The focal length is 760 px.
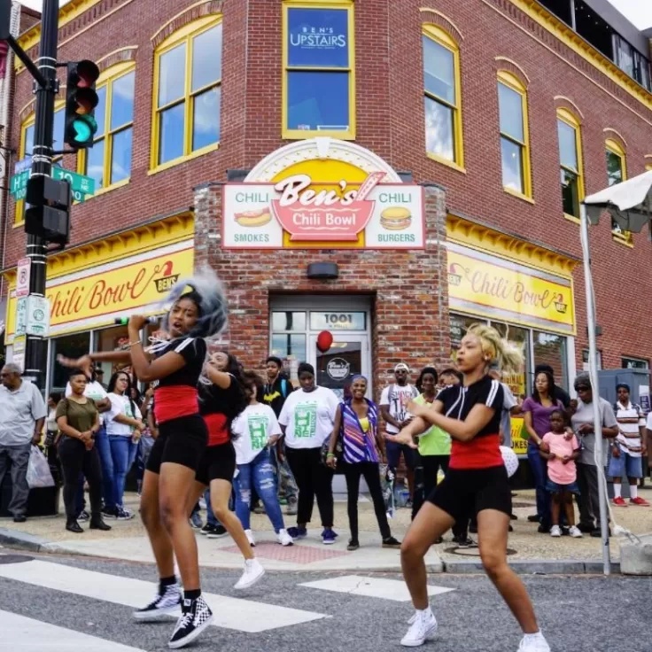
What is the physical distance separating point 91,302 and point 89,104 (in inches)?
244

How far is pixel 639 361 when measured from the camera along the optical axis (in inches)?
716

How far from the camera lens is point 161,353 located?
4.34 meters

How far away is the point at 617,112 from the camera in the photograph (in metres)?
18.4

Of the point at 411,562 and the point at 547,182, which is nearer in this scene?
the point at 411,562

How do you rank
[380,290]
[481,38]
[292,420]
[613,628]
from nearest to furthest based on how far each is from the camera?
[613,628]
[292,420]
[380,290]
[481,38]

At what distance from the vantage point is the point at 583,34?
18.5 metres

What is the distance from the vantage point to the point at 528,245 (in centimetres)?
1452

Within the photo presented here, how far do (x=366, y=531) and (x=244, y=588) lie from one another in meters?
3.02

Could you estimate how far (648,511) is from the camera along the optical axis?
406 inches

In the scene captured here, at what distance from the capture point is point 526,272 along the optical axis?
1464 cm

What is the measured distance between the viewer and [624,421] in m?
11.6

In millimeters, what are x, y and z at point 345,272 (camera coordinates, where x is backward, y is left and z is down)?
(-11711, -292, -822)

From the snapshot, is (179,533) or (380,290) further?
(380,290)

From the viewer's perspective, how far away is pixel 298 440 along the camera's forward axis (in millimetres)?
7945

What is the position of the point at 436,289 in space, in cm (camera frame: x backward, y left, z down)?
(-1180, -170, -57)

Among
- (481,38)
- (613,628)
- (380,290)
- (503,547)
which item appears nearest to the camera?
(503,547)

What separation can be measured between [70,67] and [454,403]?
22.4ft

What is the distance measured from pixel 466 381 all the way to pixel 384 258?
7.72 metres

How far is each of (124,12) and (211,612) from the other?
1354 centimetres

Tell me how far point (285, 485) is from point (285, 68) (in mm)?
6773

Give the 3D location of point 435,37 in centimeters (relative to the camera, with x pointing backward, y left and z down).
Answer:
(-1346, -193, -508)

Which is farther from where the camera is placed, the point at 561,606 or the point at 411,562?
the point at 561,606
